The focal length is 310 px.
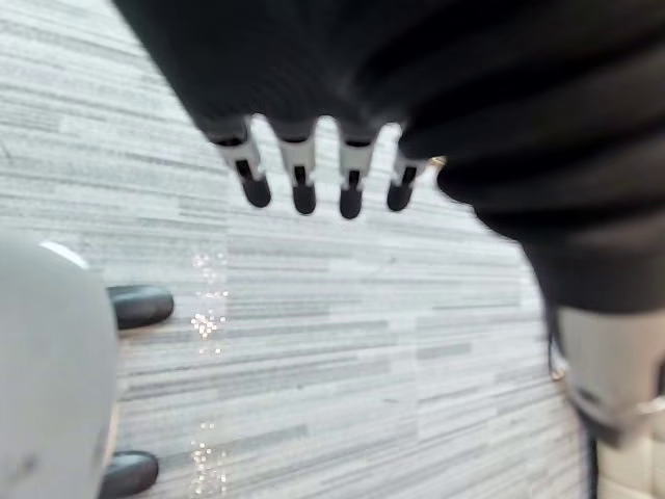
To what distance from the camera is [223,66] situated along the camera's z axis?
3.17 inches

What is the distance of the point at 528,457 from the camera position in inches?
38.93

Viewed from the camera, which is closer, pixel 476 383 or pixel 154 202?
pixel 154 202

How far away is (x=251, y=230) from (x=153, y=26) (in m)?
0.516

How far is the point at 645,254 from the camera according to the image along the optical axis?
121 millimetres

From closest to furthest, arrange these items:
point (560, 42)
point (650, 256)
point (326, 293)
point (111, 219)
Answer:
point (560, 42)
point (650, 256)
point (111, 219)
point (326, 293)

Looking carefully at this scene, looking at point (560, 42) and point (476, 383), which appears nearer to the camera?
point (560, 42)

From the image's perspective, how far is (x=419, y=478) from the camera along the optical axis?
0.768 meters

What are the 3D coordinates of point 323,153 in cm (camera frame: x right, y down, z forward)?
(-3.8, -23.4, 68.9)

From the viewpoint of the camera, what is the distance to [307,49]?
7.6 centimetres

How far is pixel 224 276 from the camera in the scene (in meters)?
0.575

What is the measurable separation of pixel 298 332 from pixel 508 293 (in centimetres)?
70.9

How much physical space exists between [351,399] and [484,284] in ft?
1.738

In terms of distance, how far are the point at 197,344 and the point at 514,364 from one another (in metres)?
0.922

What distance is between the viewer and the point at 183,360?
0.534m

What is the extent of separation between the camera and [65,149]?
0.476m

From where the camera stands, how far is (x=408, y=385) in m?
0.771

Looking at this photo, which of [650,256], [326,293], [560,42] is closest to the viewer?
[560,42]

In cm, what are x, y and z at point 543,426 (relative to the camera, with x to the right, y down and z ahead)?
(67.4, 55.3, 104.3)

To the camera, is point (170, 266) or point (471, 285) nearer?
point (170, 266)

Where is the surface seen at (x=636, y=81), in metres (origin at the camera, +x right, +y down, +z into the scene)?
(0.084, -0.051, 0.088)

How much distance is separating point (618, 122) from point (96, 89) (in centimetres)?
66.5

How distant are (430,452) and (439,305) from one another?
36.8cm
